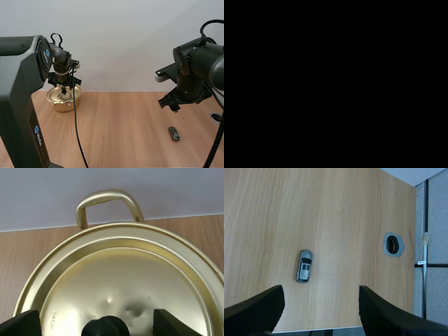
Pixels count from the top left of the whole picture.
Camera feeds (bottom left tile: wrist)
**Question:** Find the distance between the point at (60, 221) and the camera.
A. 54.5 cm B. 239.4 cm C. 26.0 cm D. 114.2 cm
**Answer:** C

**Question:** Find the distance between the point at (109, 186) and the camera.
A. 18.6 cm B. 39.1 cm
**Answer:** A

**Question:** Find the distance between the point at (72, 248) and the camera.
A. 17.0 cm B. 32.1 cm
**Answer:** A

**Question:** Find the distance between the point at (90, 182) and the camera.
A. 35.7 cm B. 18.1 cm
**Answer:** B

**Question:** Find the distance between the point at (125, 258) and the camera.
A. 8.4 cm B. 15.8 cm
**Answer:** B

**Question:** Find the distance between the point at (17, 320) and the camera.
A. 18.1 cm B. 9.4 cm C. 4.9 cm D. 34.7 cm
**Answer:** B

